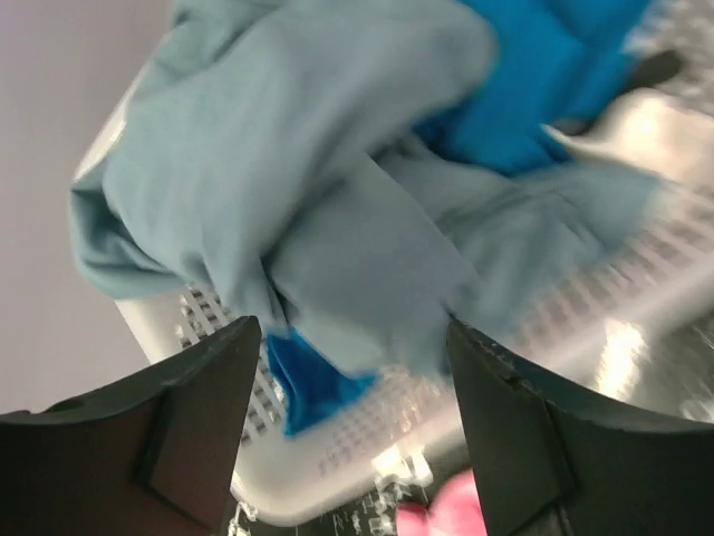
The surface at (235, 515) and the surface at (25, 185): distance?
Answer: 12.9 in
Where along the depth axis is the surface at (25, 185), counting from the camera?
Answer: 11.7 in
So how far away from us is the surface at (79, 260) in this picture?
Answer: 10.5 in
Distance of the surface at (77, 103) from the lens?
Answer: 12.2 in
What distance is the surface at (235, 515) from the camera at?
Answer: 15.9 in
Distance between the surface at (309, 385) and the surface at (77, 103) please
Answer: 10.3 in
